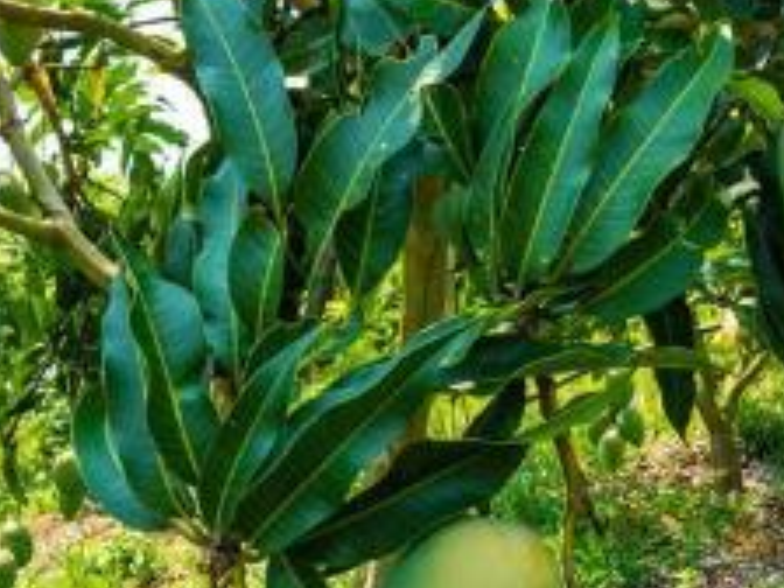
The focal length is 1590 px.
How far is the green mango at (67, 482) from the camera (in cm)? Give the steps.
Endpoints: (62, 455), (76, 518)
Real size ~ 8.7 cm
Size in pixels = sqrt((76 - 62)**2 + (518 - 455)**2) = 65 px
Depth = focal length * real size / size in pixels = 1590 * 8.7 / 65 = 212.8 cm
